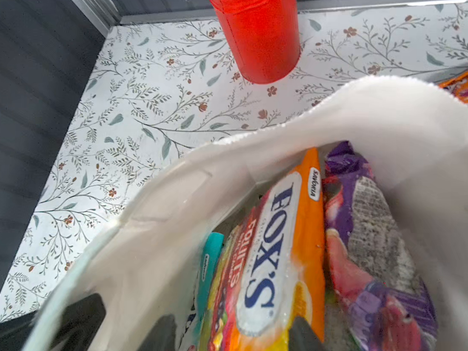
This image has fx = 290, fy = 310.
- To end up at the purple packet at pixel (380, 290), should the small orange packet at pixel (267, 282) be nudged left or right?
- right
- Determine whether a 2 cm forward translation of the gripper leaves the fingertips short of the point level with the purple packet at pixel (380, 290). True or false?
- true
